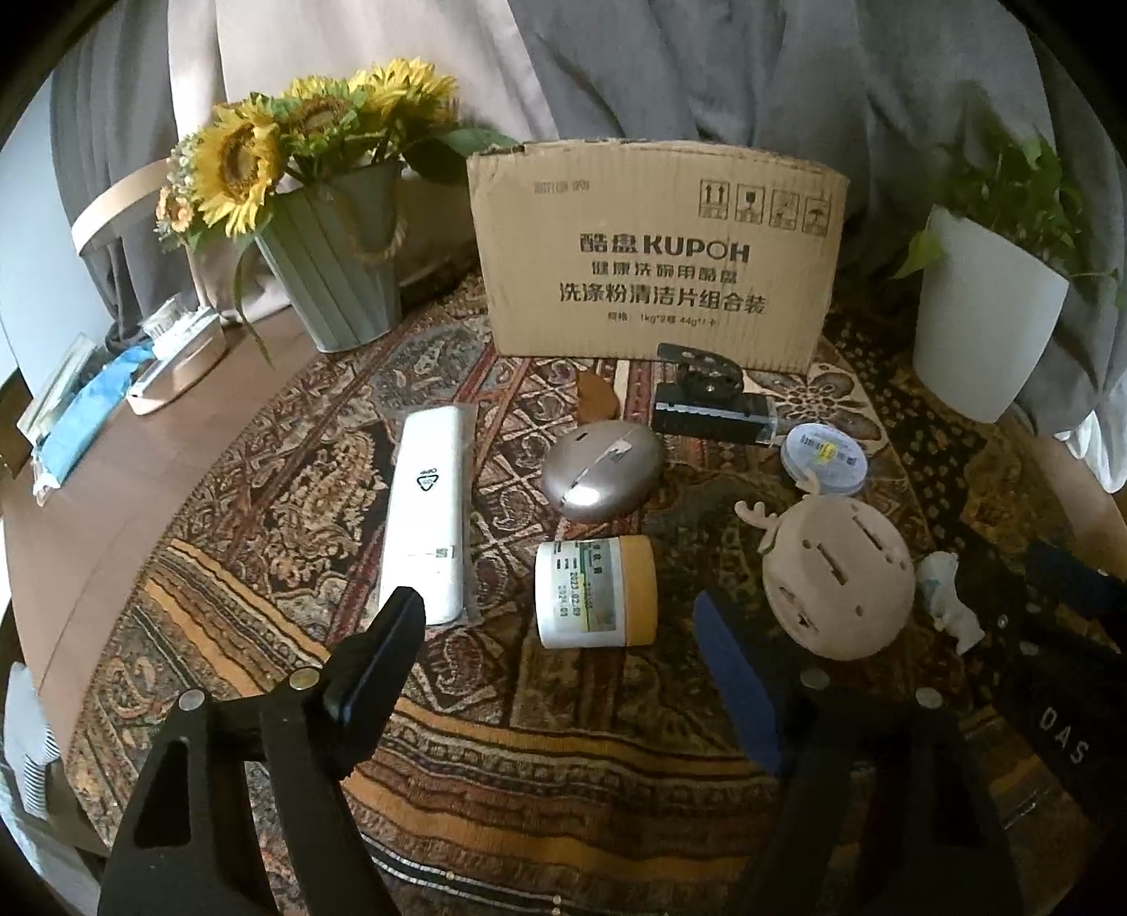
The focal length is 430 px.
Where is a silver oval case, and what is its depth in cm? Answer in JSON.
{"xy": [601, 471], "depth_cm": 18.6}
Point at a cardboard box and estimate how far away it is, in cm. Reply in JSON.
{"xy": [658, 253], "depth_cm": 22.9}
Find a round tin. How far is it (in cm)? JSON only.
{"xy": [823, 458], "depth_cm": 19.2}
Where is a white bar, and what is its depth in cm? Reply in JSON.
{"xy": [427, 504], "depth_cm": 19.8}
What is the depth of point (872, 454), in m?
0.22
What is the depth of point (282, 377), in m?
0.34
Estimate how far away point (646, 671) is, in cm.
14.7
